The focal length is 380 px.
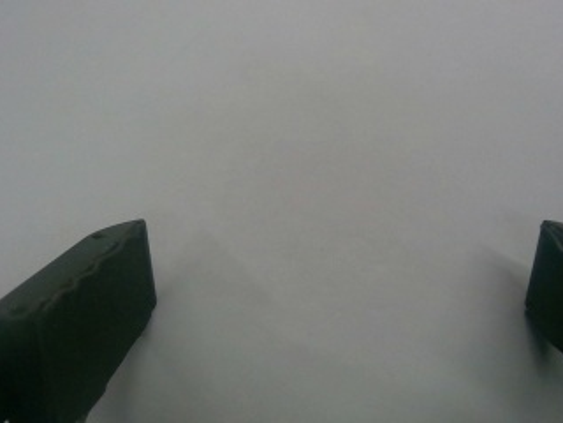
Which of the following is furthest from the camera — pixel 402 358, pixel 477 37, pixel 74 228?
pixel 477 37

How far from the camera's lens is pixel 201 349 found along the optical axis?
0.09 meters

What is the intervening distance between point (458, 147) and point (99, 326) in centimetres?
10.4

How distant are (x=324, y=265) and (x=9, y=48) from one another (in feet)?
0.45

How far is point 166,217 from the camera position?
108mm

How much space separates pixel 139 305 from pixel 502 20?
0.510ft

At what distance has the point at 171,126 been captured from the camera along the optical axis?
122mm

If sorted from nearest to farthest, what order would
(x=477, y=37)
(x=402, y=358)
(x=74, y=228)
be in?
1. (x=402, y=358)
2. (x=74, y=228)
3. (x=477, y=37)

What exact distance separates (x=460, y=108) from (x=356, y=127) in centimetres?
3.5

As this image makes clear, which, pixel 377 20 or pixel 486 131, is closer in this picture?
pixel 486 131

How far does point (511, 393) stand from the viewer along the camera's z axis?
83 mm

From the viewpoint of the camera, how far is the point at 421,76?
0.13 m

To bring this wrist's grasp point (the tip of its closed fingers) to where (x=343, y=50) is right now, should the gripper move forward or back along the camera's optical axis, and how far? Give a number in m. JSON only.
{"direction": "forward", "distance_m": 0.022}

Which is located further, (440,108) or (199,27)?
(199,27)

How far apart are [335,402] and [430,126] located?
0.08 metres

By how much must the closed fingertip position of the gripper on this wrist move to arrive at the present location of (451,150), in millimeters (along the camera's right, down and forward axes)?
(36, -25, 1)

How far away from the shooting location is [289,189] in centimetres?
11.0

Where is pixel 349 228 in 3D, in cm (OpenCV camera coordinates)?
(1.9, 0.5, 10.3)

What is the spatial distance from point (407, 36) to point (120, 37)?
0.10m

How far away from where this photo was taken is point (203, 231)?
10.6 centimetres

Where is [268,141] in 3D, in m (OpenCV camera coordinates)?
(-0.004, -0.021, 0.118)

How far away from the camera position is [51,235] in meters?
0.11

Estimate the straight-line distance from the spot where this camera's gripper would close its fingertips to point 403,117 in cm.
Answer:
4.4

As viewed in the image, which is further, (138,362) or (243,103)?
(243,103)

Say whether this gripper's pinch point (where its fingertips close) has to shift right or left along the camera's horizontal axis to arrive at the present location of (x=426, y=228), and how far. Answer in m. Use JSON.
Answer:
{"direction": "right", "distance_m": 0.024}

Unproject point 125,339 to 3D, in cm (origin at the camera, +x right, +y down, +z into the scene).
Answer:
(-3.0, 2.5, 7.5)

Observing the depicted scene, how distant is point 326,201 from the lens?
107 mm
